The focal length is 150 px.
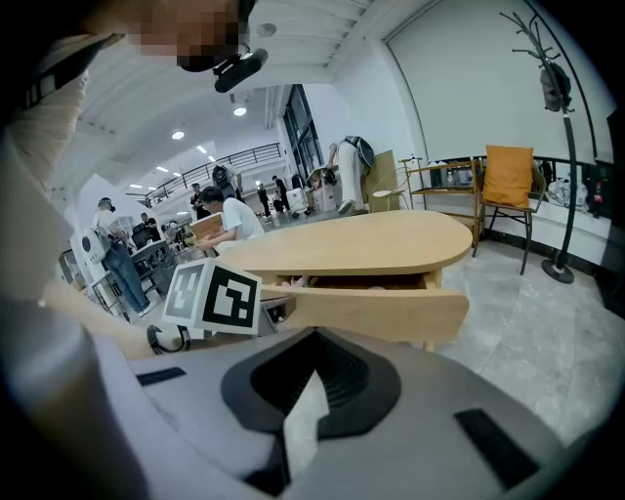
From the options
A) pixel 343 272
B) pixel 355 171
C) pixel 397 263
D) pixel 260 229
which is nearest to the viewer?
pixel 397 263

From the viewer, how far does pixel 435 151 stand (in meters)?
1.212

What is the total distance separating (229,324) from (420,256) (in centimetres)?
30.2

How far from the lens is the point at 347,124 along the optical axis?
79.86 inches

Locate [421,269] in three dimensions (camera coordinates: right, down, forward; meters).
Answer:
(0.177, 0.026, 0.216)

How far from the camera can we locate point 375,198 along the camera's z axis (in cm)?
214.3

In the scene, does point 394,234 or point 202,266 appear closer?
point 202,266

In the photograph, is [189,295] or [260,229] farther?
[260,229]

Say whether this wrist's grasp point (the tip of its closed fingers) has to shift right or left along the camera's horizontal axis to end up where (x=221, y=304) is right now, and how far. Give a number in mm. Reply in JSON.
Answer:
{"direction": "left", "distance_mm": 74}

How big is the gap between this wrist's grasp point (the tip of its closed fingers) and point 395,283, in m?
0.302

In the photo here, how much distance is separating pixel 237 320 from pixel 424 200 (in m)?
1.972

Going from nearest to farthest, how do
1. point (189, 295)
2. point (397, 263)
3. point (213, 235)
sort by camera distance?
point (189, 295) → point (397, 263) → point (213, 235)

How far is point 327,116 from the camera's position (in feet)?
7.740

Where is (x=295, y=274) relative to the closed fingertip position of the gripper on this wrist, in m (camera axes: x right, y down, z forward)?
(-0.038, -0.005, 0.220)

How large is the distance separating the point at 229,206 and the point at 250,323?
1.371 m

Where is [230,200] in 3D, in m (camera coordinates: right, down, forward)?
(-0.782, -0.488, 1.220)

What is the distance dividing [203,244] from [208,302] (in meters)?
1.368

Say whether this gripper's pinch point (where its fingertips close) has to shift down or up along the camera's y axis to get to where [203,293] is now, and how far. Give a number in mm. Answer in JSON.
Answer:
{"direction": "up", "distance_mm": 20}

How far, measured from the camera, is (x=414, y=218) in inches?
17.91

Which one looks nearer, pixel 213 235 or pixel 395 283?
pixel 395 283

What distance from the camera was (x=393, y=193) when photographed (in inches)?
57.08

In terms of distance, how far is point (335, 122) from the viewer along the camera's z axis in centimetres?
225.6

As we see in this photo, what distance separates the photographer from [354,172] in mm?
1957

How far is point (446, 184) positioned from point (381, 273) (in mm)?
2134

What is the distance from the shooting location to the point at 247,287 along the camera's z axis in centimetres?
14.1

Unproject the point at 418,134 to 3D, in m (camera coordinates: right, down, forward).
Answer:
(1.192, -1.381, 1.228)

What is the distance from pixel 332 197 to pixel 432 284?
2649mm
